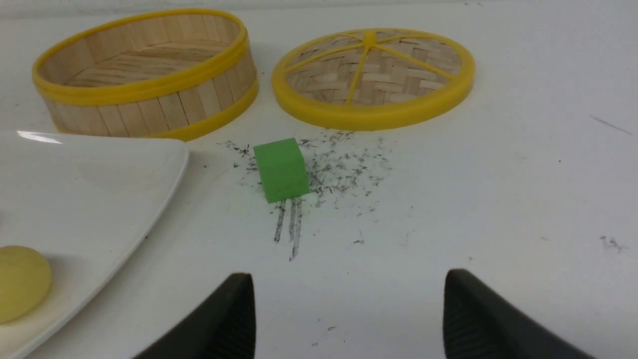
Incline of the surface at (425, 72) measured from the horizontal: 13 deg
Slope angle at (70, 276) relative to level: 1 deg
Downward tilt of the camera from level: 37 deg
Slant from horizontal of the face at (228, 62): 86 deg
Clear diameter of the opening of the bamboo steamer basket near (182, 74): 8.5in
